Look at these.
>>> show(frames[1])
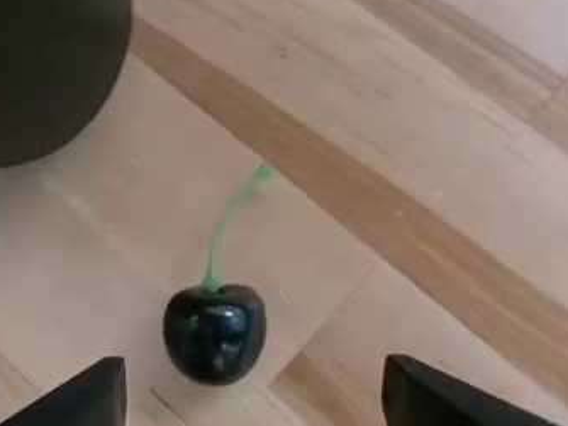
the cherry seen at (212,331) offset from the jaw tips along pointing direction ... 19 mm
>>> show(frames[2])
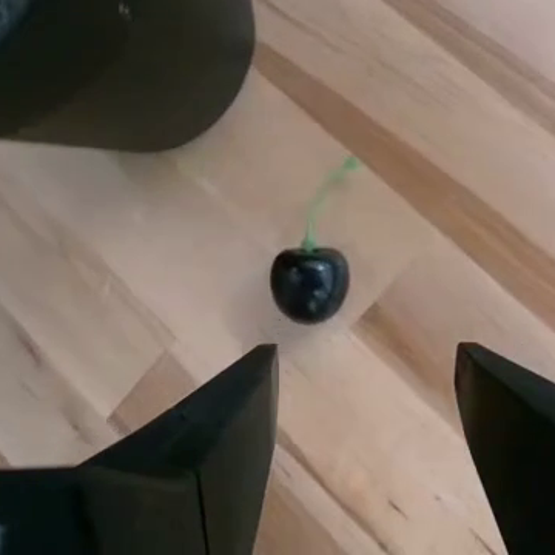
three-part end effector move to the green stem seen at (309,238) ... 16 mm to the left, 9 mm up, 66 mm forward
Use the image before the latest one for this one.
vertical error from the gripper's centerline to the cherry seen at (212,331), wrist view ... 1 mm up
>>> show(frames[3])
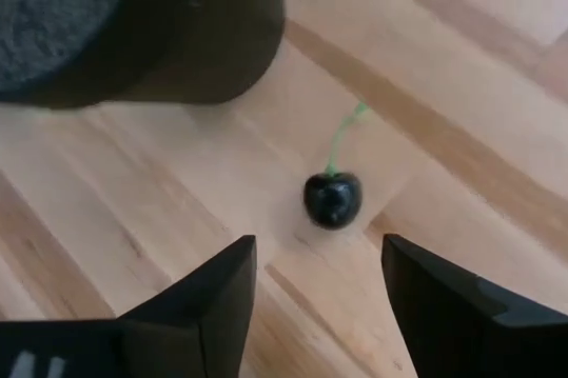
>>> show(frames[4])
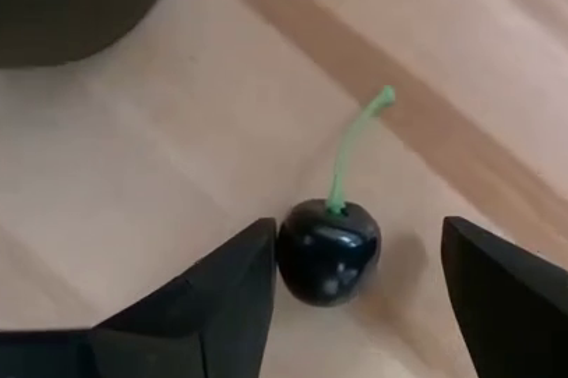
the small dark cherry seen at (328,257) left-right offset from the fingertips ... 9 mm to the left
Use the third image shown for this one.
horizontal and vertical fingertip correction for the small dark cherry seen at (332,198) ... 6 mm to the right, 5 mm up
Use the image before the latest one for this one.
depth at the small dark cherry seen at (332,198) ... 136 mm
